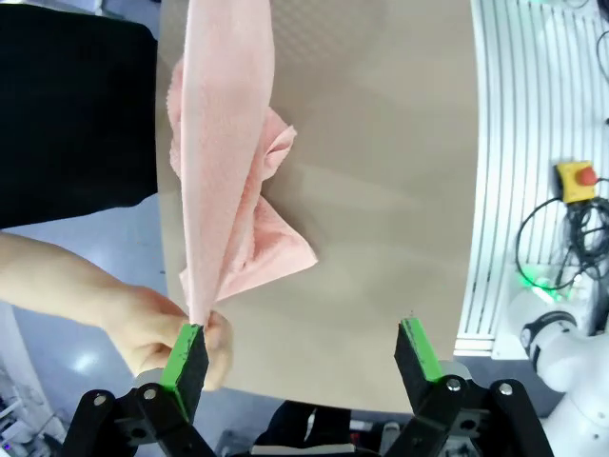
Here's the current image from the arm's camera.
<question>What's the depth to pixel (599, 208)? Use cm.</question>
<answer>The distance from the camera to pixel (599, 208) is 56.7 centimetres.</answer>
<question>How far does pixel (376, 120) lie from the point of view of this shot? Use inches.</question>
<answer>Pixel (376, 120) appears at a camera distance of 21.1 inches.</answer>
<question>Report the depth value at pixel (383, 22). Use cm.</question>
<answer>Looking through the camera, pixel (383, 22) is about 49.2 centimetres away.</answer>
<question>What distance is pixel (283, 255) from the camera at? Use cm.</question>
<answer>The distance between the lens and pixel (283, 255) is 62.6 centimetres.</answer>
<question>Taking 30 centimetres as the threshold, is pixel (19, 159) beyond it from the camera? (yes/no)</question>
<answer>Yes</answer>
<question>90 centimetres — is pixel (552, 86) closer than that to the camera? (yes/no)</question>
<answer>Yes</answer>
